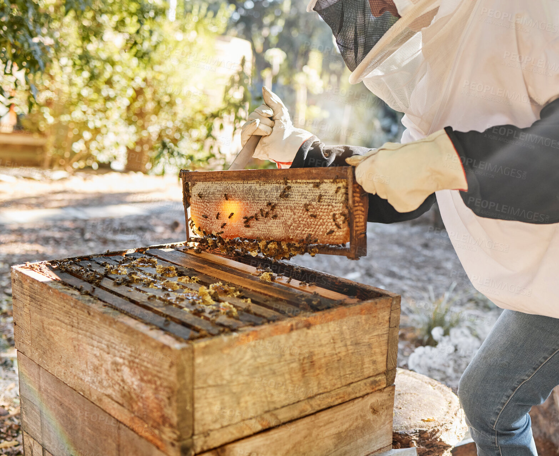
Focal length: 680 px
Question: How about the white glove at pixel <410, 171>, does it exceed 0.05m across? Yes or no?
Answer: yes

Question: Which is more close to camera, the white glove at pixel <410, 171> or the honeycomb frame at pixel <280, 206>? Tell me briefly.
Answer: the white glove

